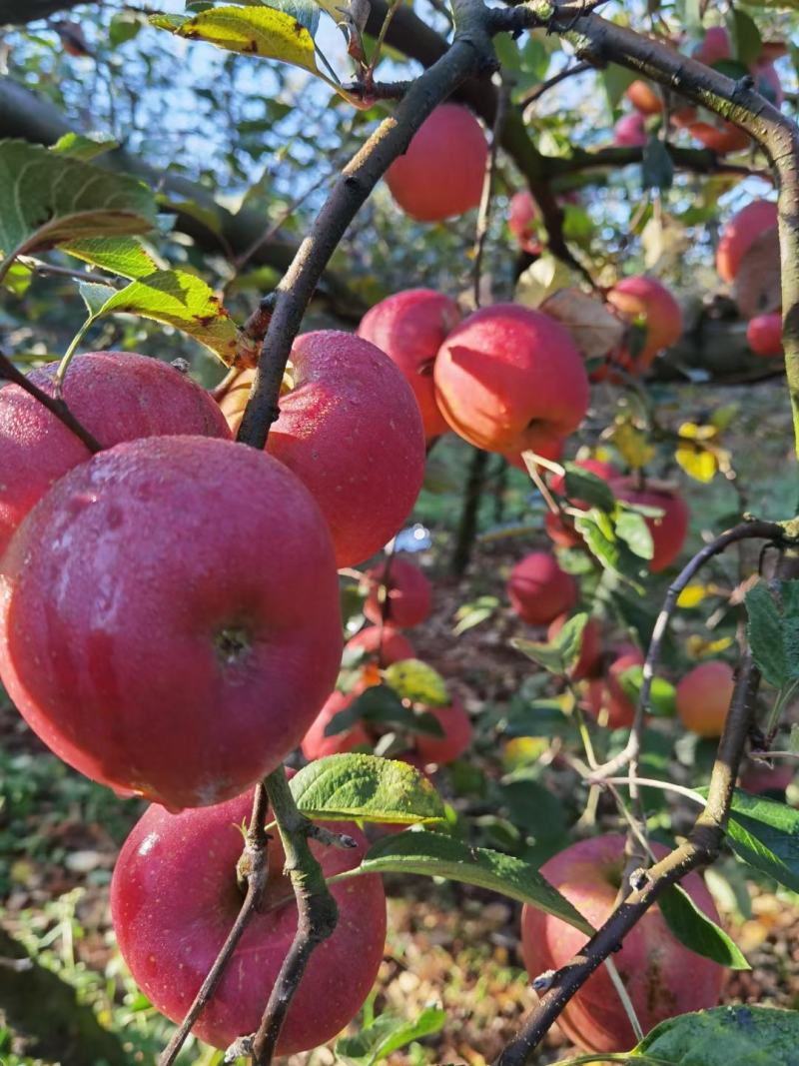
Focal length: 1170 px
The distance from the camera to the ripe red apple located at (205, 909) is 0.364 metres.
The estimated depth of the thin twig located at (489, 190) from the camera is 0.579 metres.
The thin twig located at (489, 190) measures 0.004 metres across.
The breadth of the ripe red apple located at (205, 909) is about 0.087 metres.
